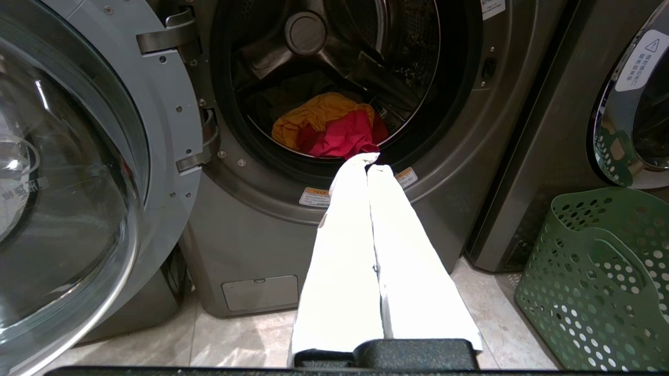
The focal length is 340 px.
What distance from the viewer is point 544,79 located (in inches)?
24.72

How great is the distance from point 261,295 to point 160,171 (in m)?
0.433

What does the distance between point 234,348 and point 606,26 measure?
3.033ft

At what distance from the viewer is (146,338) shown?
765 millimetres

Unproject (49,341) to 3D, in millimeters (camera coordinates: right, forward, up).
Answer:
(-293, 347, -153)

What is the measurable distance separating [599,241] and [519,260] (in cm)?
31.7

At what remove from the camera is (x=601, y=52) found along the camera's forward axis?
22.11 inches

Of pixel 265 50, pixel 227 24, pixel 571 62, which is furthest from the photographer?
pixel 265 50

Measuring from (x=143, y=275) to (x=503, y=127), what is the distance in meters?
0.656

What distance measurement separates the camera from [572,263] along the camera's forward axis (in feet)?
2.146

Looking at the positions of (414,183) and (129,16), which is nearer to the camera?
(129,16)

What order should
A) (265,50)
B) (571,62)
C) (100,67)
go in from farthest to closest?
(265,50) → (571,62) → (100,67)

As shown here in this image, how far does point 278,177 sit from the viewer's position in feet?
2.029

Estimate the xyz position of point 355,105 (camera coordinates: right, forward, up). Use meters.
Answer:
(0.051, 0.882, 0.224)

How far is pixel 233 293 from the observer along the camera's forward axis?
2.452 feet

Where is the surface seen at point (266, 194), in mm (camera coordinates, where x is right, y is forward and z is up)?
(-127, 628, -4)

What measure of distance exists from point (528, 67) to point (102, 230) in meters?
0.681

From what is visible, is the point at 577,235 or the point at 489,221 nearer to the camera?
the point at 577,235

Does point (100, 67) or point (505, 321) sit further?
point (505, 321)

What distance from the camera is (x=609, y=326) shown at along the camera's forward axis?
59.9cm

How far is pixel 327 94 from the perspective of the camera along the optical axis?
2.940 ft

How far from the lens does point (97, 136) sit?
364 mm

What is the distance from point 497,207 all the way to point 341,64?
0.610 metres
